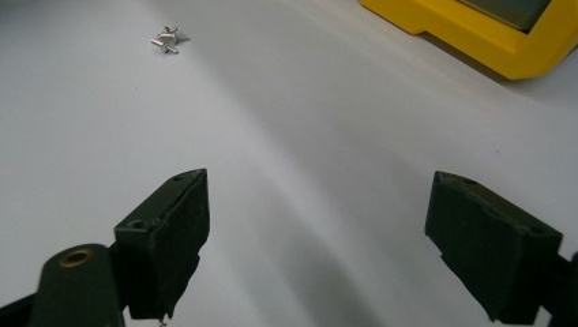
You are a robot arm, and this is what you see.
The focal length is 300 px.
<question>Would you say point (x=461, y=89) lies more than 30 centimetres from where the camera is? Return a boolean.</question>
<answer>false</answer>
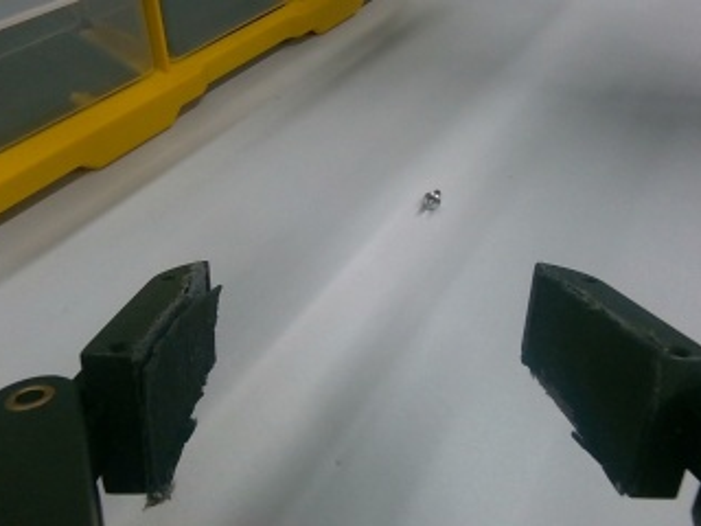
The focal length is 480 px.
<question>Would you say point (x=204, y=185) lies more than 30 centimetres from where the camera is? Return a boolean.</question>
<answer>false</answer>
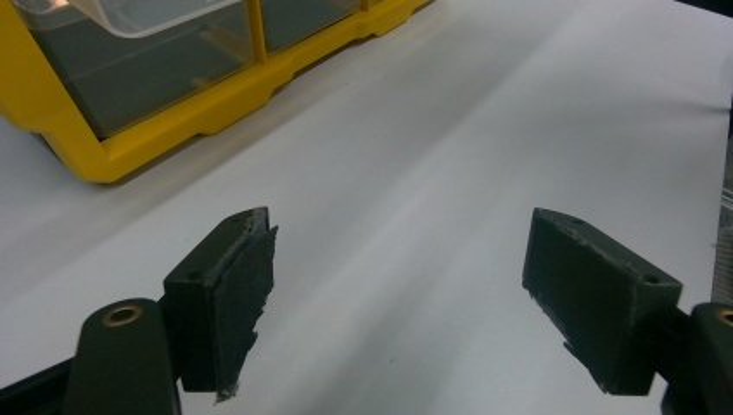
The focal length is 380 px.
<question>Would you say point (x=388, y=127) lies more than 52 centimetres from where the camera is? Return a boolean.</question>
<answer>false</answer>
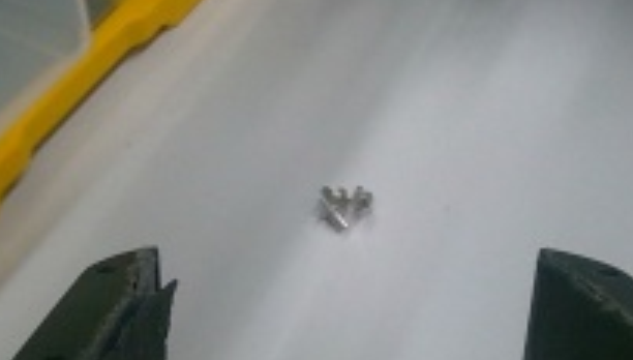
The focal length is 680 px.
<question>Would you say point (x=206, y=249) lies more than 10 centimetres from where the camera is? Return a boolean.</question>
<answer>true</answer>
